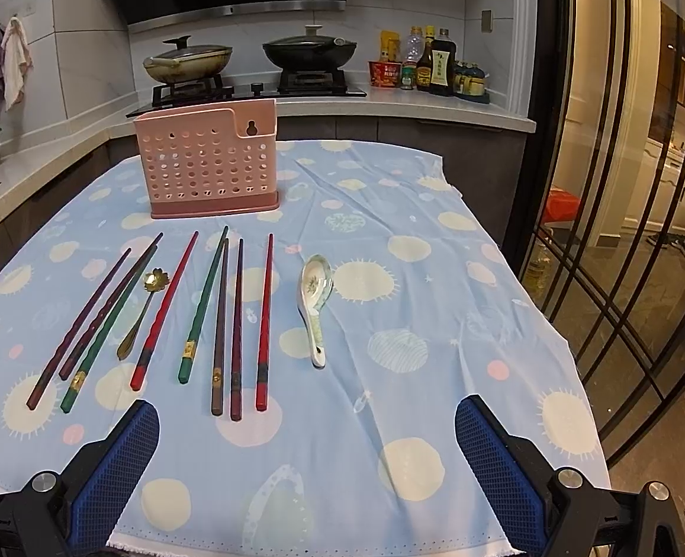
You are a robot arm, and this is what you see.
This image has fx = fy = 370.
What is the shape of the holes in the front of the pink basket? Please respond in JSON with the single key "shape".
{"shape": "round"}
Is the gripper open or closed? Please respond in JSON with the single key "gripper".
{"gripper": "open"}
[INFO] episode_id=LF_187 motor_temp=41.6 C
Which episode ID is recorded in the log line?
LF_187
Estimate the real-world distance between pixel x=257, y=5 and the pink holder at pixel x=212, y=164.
1.161m
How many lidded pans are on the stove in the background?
Two pans
